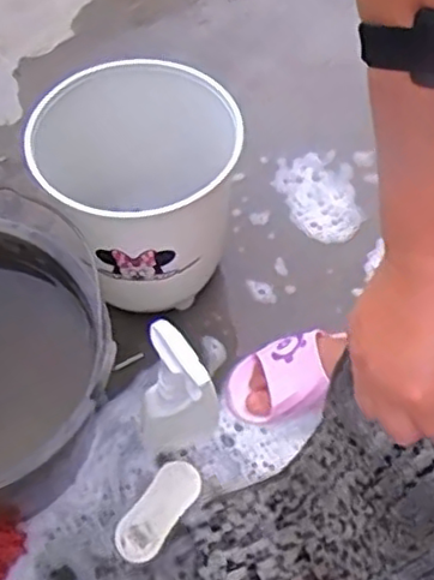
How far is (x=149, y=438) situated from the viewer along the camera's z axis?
910 millimetres

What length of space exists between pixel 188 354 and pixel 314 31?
2.642 feet

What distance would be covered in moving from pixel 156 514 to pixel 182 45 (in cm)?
80.7

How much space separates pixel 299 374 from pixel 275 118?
1.579 ft

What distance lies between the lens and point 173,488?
85.5 cm

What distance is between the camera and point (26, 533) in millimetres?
835

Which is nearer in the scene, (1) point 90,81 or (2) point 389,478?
(2) point 389,478

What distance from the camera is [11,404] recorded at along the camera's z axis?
1.134 metres

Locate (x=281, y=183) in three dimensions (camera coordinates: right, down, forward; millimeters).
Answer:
(98, -163, 1129)

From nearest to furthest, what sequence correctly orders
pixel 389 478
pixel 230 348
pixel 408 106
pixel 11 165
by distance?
pixel 408 106 → pixel 389 478 → pixel 230 348 → pixel 11 165

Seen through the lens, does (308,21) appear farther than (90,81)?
Yes

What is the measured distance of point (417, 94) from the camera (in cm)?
33.9

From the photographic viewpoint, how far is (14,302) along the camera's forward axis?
1129 mm

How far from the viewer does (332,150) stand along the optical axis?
115.0 cm

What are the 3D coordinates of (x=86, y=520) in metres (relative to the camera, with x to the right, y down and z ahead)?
(-0.144, 0.253, 0.856)

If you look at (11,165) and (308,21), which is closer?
(11,165)

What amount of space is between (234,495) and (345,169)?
1.705 ft

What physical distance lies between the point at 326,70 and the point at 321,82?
0.103ft

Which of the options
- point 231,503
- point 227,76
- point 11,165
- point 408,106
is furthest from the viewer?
point 227,76

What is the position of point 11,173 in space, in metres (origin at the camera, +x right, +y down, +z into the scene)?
(-0.311, -0.176, 1.117)

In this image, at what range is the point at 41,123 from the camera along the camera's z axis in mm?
857

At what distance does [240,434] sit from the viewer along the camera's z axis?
909mm

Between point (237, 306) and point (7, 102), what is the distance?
0.534 metres
